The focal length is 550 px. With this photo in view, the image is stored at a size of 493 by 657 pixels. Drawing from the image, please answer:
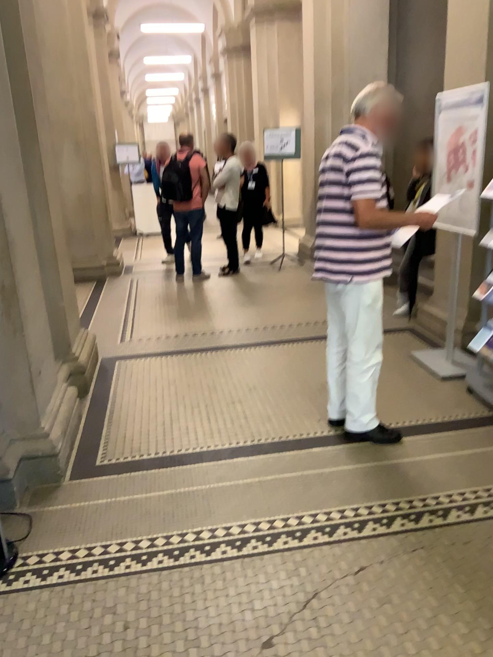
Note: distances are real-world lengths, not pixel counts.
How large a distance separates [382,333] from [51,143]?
2.86 m

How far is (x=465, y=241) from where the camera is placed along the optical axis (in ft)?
11.7

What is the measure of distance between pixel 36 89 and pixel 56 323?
57.4 inches

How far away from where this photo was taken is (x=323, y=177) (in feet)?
8.64

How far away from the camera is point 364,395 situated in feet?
9.36

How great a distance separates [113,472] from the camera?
2.77 metres

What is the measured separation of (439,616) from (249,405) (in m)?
1.78

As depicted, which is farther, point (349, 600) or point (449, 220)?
point (449, 220)

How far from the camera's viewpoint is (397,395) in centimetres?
342

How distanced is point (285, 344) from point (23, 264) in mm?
2360

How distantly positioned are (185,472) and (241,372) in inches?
50.7

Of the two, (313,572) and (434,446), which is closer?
(313,572)

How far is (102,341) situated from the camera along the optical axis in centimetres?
466

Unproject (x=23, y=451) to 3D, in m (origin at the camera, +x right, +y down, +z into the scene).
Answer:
(-1.07, 0.60, 2.60)

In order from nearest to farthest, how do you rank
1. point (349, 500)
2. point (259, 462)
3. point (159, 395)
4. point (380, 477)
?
point (349, 500)
point (380, 477)
point (259, 462)
point (159, 395)

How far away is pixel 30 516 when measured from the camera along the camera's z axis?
2.43 m

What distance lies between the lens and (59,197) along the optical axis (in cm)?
371

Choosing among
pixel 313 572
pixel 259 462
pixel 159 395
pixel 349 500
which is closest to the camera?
pixel 313 572

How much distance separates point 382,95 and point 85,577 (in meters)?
2.51

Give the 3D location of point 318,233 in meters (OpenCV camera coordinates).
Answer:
(0.35, -0.46, 2.69)

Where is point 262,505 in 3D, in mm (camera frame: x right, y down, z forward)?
(64, 798, 2434)

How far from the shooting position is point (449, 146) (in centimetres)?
342
